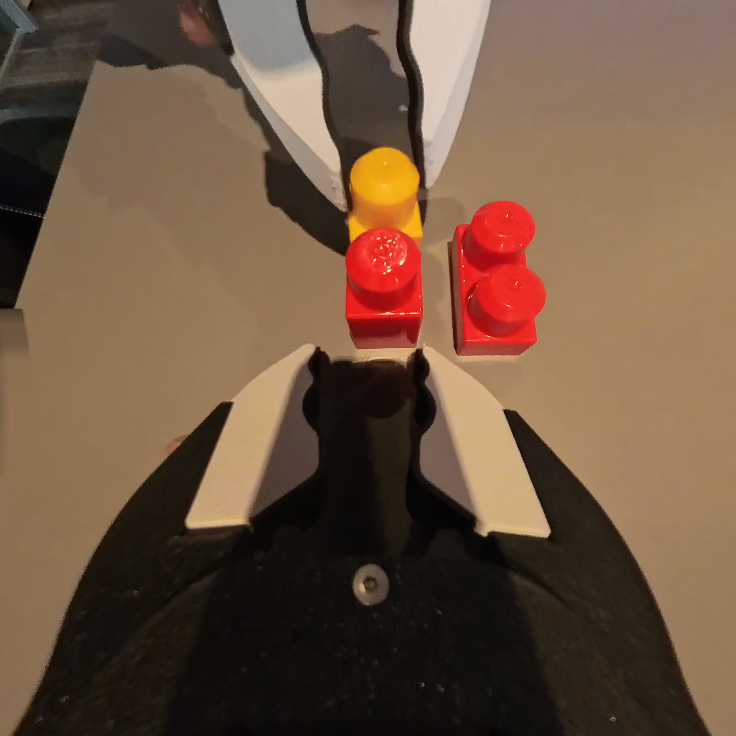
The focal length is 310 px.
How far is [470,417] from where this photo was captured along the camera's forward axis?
0.298 feet

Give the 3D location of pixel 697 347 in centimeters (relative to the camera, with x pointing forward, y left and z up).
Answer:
(14.7, -15.7, 1.0)

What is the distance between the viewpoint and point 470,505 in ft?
0.219

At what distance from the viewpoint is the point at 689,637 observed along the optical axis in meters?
0.118

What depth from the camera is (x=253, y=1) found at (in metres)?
0.084

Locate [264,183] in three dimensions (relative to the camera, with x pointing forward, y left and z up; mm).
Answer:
(194, 65, 116)

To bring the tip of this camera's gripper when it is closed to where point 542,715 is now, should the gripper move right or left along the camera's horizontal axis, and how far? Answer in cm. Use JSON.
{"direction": "right", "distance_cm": 2.1}

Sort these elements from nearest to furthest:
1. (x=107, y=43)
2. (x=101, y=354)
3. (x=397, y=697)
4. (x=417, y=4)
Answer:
(x=397, y=697) < (x=417, y=4) < (x=101, y=354) < (x=107, y=43)

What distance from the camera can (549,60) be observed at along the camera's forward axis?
20.3cm

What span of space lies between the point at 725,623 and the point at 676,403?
8.5 cm

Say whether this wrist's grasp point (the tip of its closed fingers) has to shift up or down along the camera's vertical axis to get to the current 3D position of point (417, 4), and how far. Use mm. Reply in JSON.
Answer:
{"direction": "up", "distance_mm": 93}

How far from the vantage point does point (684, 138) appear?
7.04 inches

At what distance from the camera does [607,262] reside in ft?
0.533

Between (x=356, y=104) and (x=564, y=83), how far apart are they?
0.133 meters

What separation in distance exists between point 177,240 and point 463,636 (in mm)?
225

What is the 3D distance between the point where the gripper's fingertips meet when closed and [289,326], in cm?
5.0

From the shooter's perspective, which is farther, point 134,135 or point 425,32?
point 134,135

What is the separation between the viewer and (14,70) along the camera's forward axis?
58.41 inches

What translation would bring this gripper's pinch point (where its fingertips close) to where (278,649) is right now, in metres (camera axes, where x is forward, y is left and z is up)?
(-0.102, 0.013, -0.047)

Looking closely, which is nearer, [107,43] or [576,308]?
[576,308]

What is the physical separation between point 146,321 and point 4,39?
272.9 cm

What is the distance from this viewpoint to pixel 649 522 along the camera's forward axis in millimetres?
130

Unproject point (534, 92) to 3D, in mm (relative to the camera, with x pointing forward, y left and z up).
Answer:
(197, -106, 176)

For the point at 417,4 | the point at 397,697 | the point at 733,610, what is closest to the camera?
the point at 397,697

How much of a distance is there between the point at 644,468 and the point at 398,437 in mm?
108

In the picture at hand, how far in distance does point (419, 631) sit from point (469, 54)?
0.145 metres

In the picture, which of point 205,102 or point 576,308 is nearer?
point 576,308
